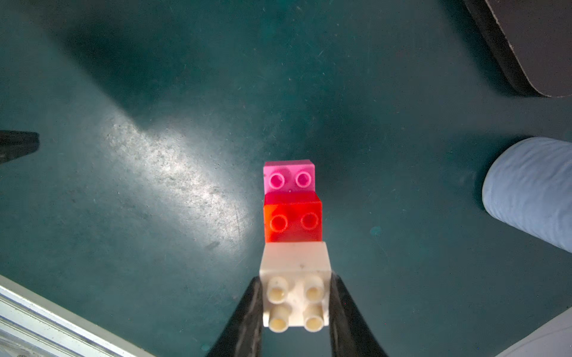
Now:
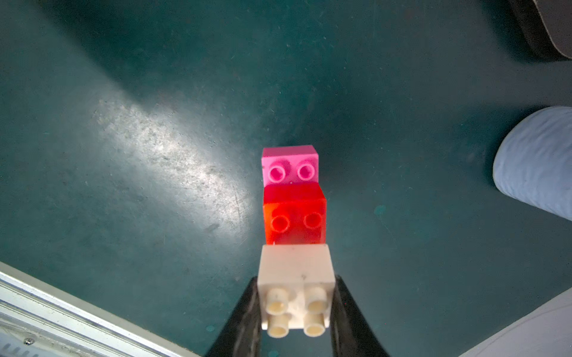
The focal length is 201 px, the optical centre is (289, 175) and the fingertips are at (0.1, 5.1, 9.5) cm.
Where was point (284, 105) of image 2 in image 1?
[285, 132]
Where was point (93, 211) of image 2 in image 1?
[98, 228]
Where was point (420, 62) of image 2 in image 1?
[411, 95]
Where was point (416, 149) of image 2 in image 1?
[409, 174]
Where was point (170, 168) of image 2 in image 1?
[175, 188]
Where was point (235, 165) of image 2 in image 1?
[238, 186]
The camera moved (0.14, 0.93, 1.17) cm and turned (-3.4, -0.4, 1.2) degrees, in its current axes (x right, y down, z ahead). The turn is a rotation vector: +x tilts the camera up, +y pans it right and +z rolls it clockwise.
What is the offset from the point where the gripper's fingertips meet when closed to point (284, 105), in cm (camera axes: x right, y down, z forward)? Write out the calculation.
In image 1: (285, 132)
Lens distortion: small, but non-square pixels can throw off triangulation
Depth by eye ~ 19.7 cm
Right of the camera ~ -0.5 cm
Down from the camera ~ -6.4 cm
From the fingertips = (right, down, depth) - fingertips = (-0.5, -6.4, 19.7) - (0.1, 5.1, 9.5) = (-0.6, -11.5, 10.2) cm
Would the fingertips close on that exact spot? no
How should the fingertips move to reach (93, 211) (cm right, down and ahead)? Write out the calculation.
In image 1: (98, 228)
Lens distortion: small
Corrected for the turn = (98, 228) rotated by (3.4, 0.4, -1.2) degrees = (104, 219)
Disparity in x = 104 - 93 = 11 px
Pixels from centre = 104 - 289 = -185 px
Depth = (focal length * move right - pixels from centre * move ahead) / disparity = (201 * 0.14 - (-185) * 1.17) / 11 = (28.14 - (-216.45)) / 11 = 244.59 / 11 = 22.2 cm
Right of the camera ~ -21.8 cm
Down from the camera ~ 3.8 cm
From the fingertips = (right, down, depth) - fingertips = (-21.8, 3.8, 22.2) - (0.1, 5.1, 9.5) = (-21.9, -1.3, 12.7) cm
Would the fingertips close on that exact spot? no
